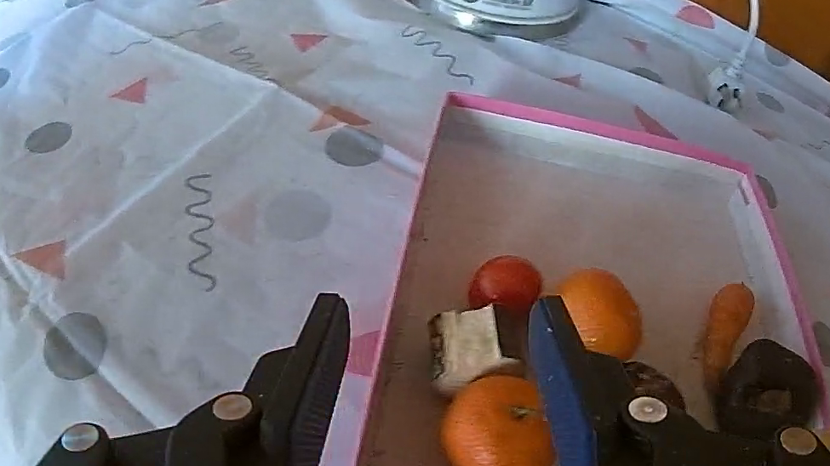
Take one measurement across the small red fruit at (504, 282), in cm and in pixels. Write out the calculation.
Physical size ≈ 2.7 cm
Endpoints: (472, 279), (542, 287)
Size in pixels = √((542 - 472)² + (287 - 279)²) = 70 px
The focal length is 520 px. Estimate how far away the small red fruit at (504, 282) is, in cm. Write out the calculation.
Depth = focal length × physical size / size in pixels = 520 × 2.7 / 70 = 20.1 cm
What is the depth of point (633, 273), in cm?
23.4
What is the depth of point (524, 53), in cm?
36.3
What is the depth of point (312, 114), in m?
0.28
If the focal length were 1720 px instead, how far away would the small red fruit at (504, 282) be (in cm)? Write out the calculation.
Depth = focal length × physical size / size in pixels = 1720 × 2.7 / 70 = 66.3 cm
